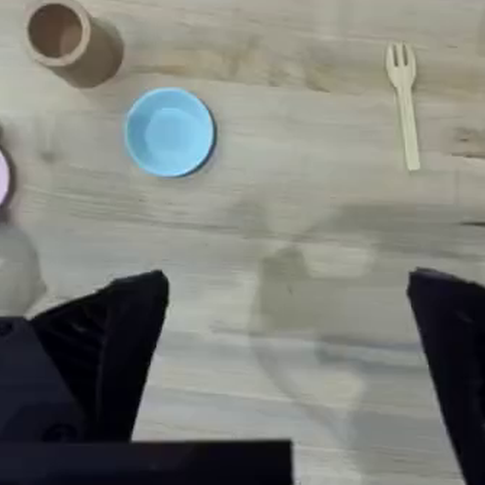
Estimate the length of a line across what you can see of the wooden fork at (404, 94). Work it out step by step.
Real span ≈ 11.4 cm
Endpoints: (398, 44), (414, 169)
Span in pixels = √((414 − 398)² + (169 − 44)²) = 126 px
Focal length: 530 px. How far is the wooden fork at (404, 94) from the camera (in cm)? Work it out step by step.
Distance from the camera = focal length × real span / span in pixels = 530 × 11.4 / 126 = 48.0 cm
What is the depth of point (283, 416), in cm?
48.8
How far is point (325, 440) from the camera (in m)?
0.488
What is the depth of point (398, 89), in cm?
47.5
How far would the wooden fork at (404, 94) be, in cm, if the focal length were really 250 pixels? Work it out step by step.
Distance from the camera = focal length × real span / span in pixels = 250 × 11.4 / 126 = 22.6 cm
